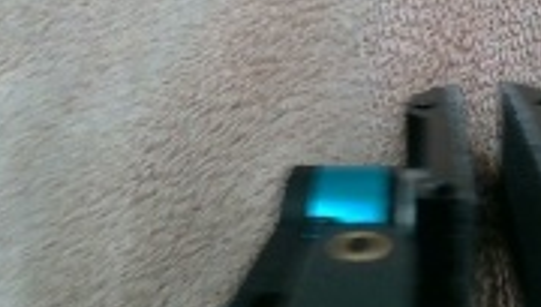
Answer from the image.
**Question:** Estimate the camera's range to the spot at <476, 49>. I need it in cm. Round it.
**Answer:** 12 cm.

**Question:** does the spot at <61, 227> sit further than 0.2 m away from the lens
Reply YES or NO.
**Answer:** NO.

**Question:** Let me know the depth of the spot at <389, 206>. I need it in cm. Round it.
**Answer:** 8 cm.

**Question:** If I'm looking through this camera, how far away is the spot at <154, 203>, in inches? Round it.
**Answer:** 5 in.

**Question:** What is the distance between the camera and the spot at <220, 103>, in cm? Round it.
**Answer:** 14 cm.

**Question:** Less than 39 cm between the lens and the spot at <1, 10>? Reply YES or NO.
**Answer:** YES.

